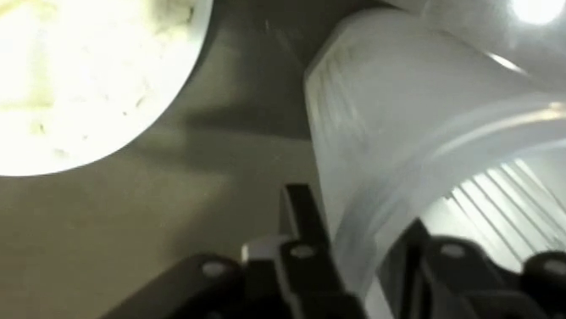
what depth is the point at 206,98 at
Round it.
12 in
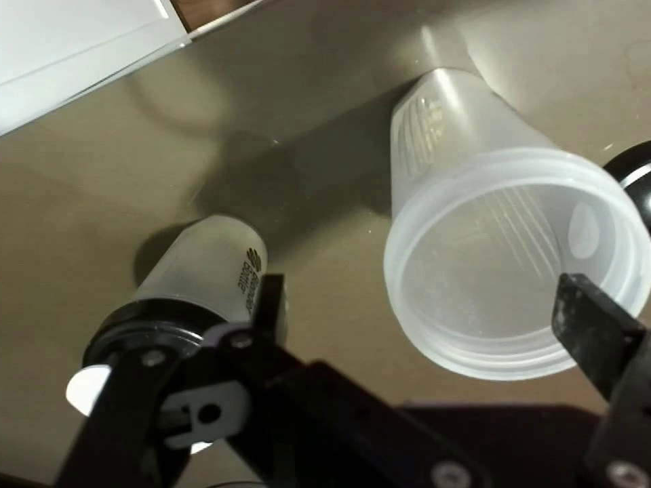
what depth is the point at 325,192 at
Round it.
14 in
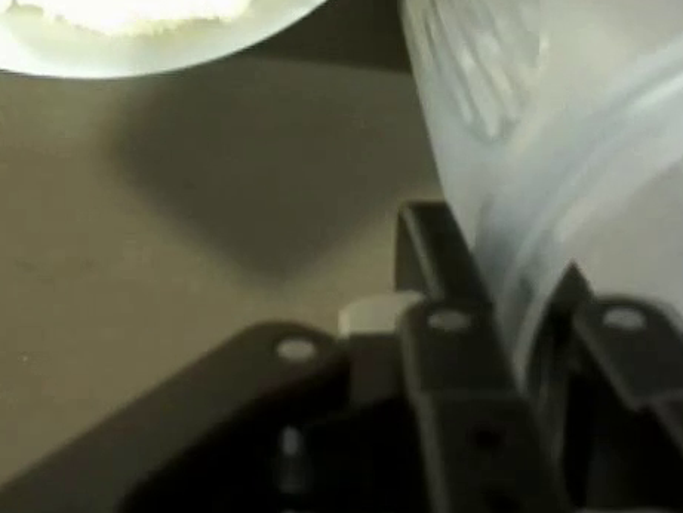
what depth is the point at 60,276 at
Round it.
14 in
